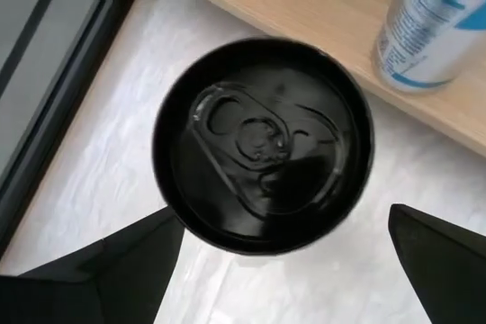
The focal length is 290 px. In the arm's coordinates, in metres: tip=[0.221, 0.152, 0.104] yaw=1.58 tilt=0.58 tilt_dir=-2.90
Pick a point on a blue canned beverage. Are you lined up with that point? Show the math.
Blue canned beverage: at (437, 31)
Where the gripper would land: (294, 222)
Error right in the image ≈ 0.066 m
Error up in the image ≈ 0.074 m
Image right, in the arm's axes = (cos(yaw), sin(yaw)) = (cos(1.58), sin(1.58)) = (-0.009, 1.000)
Image up, in the arm's axes = (-sin(yaw), cos(yaw)) = (-1.000, -0.009)
Move = error right × image right + error up × image up = 0.066 × (-0.009, 1.000) + 0.074 × (-1.000, -0.009) = (-0.075, 0.065) m
New position = tip + move = (0.221, 0.152) + (-0.075, 0.065) = (0.146, 0.217) m
Length of the move = √((-0.075)² + 0.065²) = 0.099 m
Lined up (within 0.02 m)? 0.099 ≥ 0.02, so no
